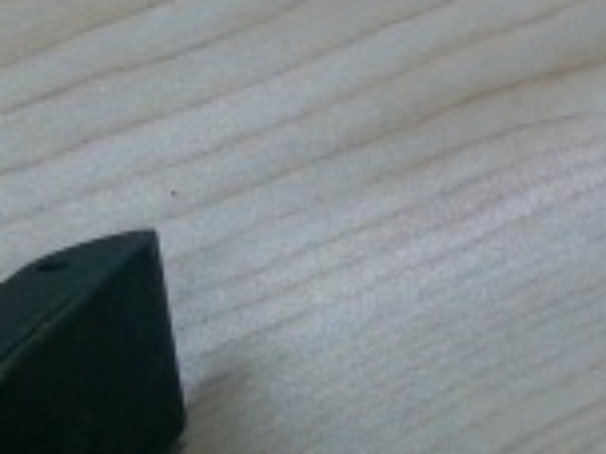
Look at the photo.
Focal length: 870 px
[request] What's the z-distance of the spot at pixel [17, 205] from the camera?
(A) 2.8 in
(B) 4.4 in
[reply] B
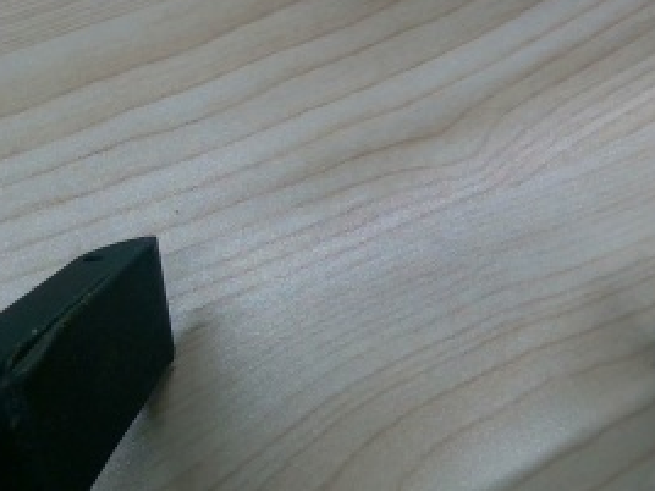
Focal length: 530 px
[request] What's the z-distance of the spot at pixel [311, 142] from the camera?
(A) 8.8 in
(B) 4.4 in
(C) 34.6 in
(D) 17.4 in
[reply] B
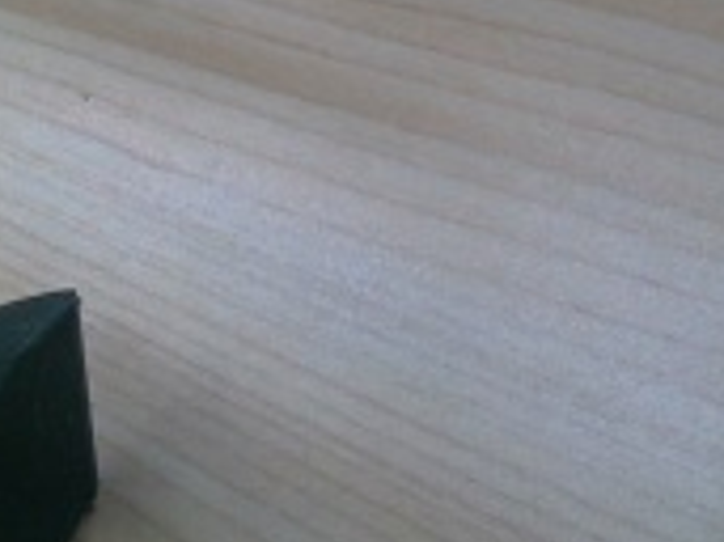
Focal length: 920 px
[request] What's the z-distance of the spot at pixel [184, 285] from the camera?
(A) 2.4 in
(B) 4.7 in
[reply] B
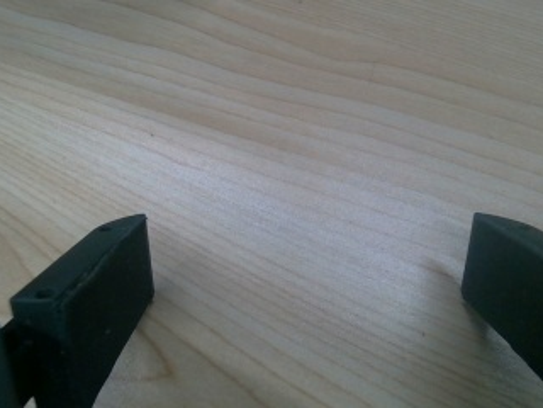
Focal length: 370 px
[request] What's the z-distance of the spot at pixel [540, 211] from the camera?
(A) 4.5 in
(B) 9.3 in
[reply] A
